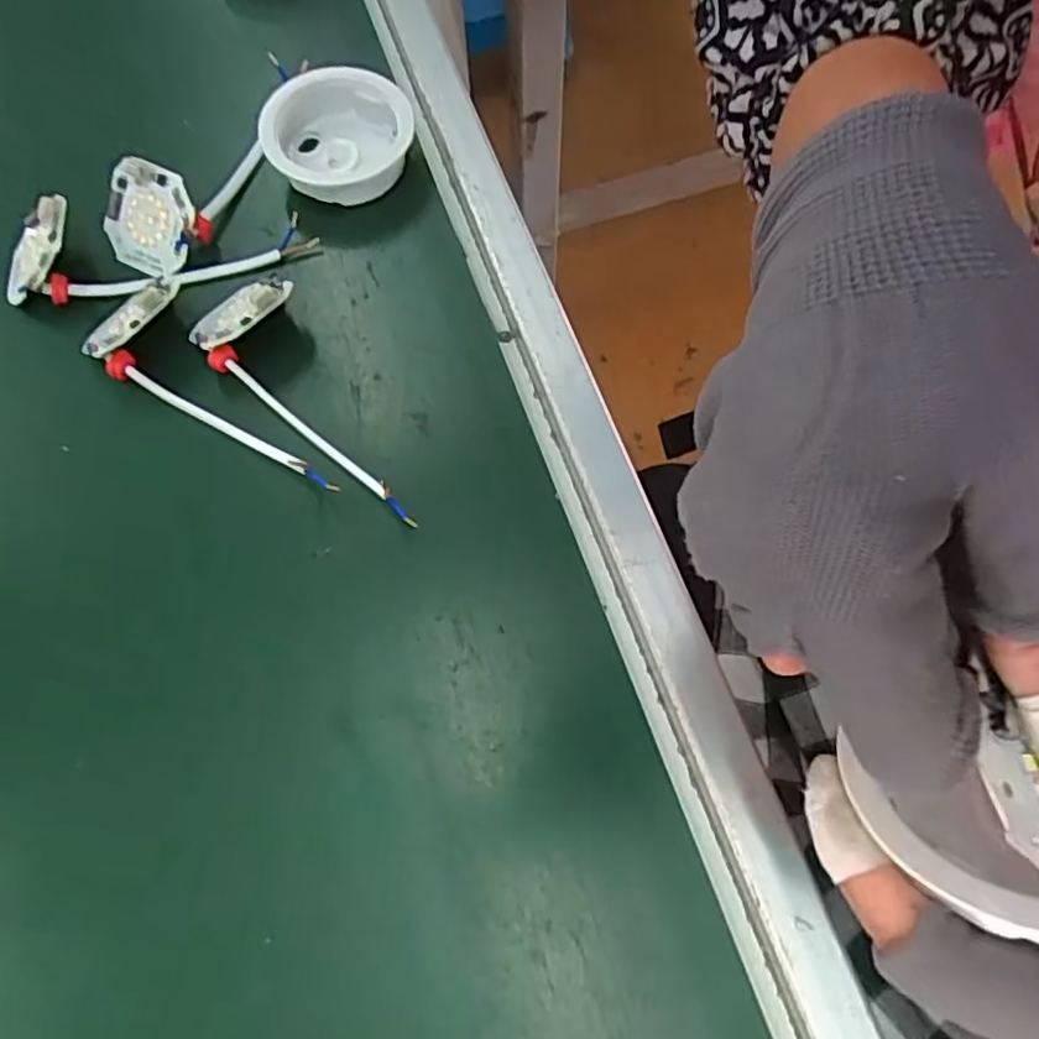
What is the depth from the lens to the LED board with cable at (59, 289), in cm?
35.0
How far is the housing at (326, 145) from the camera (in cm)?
37.2
